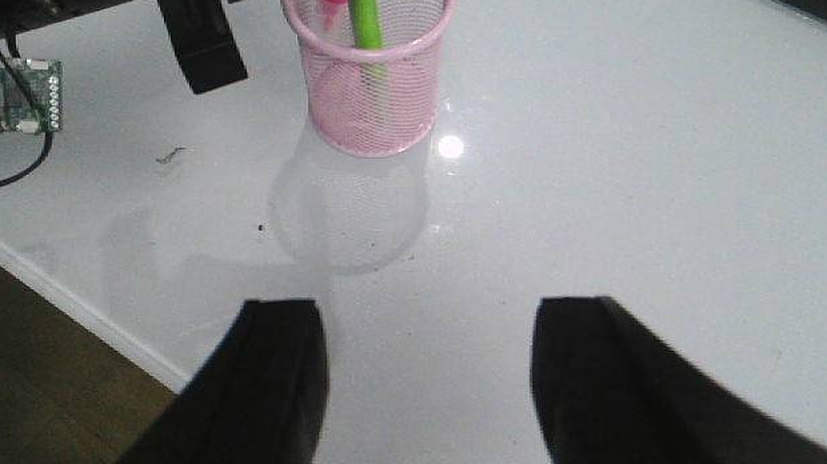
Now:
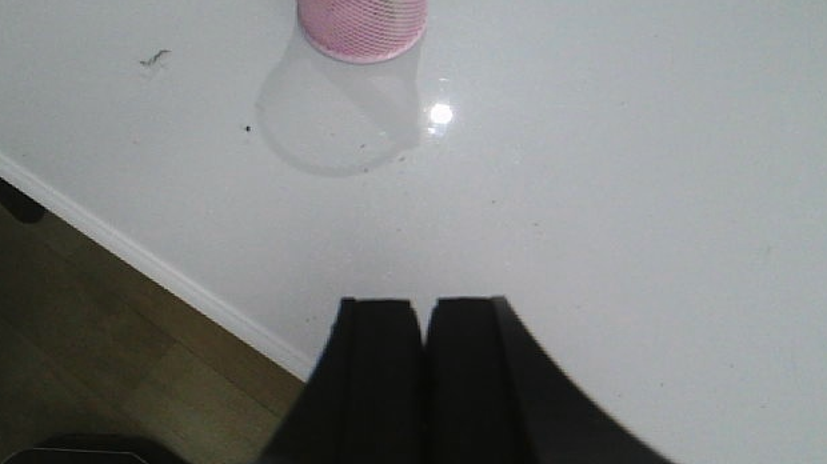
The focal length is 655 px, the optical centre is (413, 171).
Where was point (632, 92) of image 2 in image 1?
[640, 185]
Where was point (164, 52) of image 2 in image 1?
[180, 149]
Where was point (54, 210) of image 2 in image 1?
[70, 314]
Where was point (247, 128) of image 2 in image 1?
[260, 227]
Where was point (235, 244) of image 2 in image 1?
hidden
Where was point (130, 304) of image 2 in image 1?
hidden
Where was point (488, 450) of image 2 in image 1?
on the gripper
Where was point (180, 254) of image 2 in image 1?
[193, 359]
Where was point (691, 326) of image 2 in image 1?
hidden
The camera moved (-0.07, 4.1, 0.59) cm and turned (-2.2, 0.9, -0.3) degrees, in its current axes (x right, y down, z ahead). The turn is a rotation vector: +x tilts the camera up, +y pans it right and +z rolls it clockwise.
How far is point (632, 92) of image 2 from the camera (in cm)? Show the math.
Match in image 1: (640, 185)
Lens distortion: small
Without the rotation = (640, 185) rotated by (2.2, -0.9, 0.3) degrees = (628, 161)
Shift in y = 161 − 92 = 69 px
Pixels from centre = 161 − 171 = -10 px
Depth = (focal length × move down − pixels from centre × move ahead) / shift = (655 × 4.1 − (-10) × 0.59) / 69 = (2685.5 − (-5.9)) / 69 = 2691.4 / 69 = 39.0 cm
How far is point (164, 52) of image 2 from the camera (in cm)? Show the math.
Match in image 1: (180, 149)
Lens distortion: small
Without the rotation = (180, 149) rotated by (2.2, -0.9, 0.3) degrees = (168, 122)
Shift in y = 122 − 52 = 70 px
Pixels from centre = 122 − 171 = -49 px
Depth = (focal length × move down − pixels from centre × move ahead) / shift = (655 × 4.1 − (-49) × 0.59) / 70 = (2685.5 − (-28.91)) / 70 = 2714.41 / 70 = 38.8 cm
